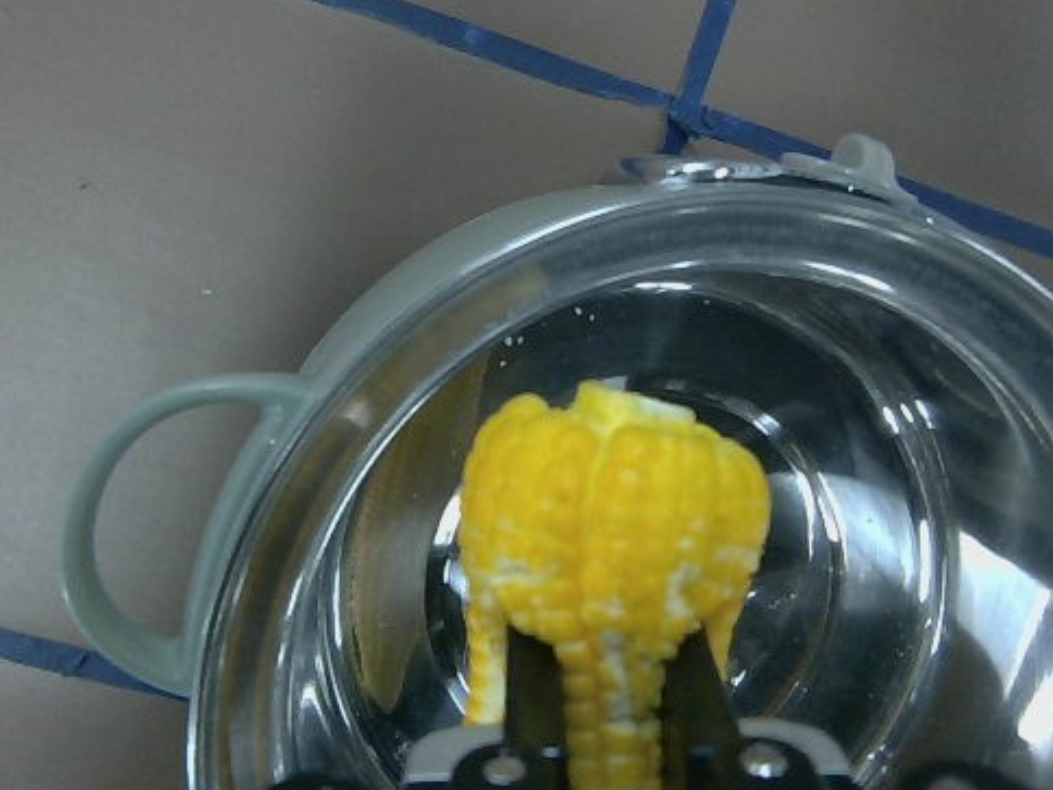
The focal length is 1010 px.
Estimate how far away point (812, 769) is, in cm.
11.5
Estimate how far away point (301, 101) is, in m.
0.34
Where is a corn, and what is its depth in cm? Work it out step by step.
Position in the image: (612, 514)
Edges: (463, 570), (726, 654)
Span in pixels = sqrt((726 - 463)^2 + (654 - 570)^2) = 276 px
Physical span ≈ 4.1 cm
Distance = focal length * physical span / span in pixels = 1010 * 4.1 / 276 = 15.0 cm
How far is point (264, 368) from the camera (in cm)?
33.9
